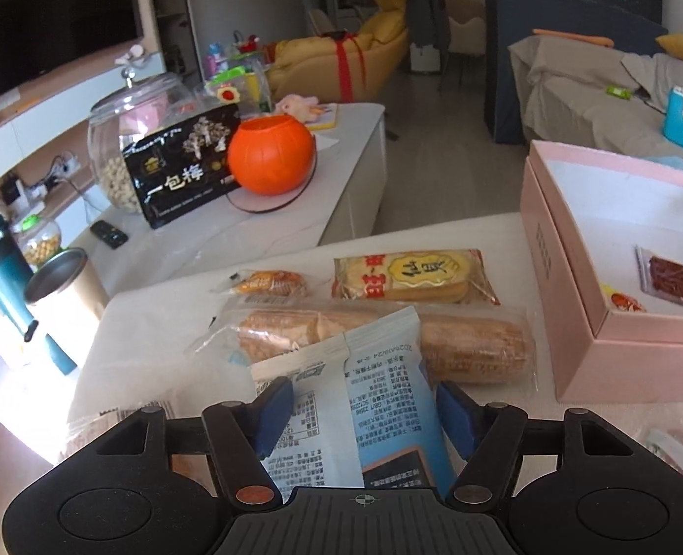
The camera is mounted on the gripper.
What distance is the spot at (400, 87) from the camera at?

3.00m

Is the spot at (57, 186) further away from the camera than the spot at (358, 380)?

Yes

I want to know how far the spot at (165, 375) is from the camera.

0.21m

